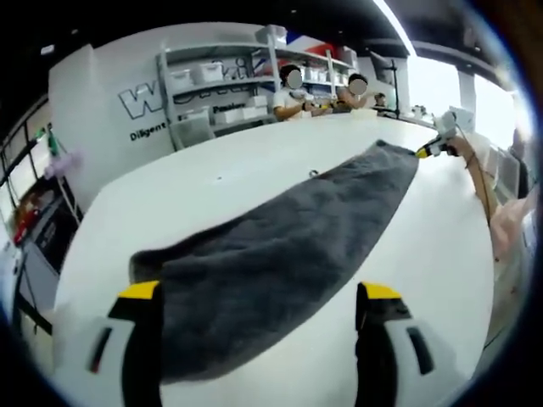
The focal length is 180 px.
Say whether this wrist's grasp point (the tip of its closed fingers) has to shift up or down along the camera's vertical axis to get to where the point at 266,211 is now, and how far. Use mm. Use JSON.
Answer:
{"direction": "up", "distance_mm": 39}

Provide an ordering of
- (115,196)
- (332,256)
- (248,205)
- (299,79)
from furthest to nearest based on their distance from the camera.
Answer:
(299,79), (115,196), (248,205), (332,256)

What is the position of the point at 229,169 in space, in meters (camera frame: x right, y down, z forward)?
(-0.099, -0.091, 0.463)

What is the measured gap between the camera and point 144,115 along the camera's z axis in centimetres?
172.4

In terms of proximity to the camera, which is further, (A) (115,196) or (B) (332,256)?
(A) (115,196)

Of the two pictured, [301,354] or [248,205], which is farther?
[248,205]

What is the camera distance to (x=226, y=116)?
200.0 cm

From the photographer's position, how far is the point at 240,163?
49.1 cm

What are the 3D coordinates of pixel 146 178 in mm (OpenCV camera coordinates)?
(-449, -93, 550)

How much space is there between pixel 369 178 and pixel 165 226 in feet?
1.27

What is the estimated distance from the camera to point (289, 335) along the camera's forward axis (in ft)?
0.40

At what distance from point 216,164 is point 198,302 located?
0.45 meters

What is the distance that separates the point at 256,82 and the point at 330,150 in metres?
2.72

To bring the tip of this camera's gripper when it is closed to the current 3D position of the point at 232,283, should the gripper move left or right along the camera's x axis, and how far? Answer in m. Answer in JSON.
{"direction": "left", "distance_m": 0.031}

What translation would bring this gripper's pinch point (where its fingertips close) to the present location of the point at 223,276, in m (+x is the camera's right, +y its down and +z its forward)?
(-0.040, 0.023, 0.039)

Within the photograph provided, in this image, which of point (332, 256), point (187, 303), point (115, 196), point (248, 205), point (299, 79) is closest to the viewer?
point (187, 303)

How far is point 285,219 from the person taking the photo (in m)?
0.24

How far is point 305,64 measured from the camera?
9.830 feet

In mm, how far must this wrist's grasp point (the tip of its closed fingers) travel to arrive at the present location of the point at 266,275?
43

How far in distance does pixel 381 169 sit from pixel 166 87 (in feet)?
6.51

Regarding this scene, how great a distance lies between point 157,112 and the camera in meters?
1.82

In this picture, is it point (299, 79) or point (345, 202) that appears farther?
point (299, 79)

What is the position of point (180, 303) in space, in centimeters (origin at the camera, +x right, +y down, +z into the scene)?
(-8.2, 9.6, 13.5)

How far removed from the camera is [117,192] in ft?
1.65

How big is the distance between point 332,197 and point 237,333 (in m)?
0.23

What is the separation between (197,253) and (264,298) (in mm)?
101

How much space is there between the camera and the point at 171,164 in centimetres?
63.5
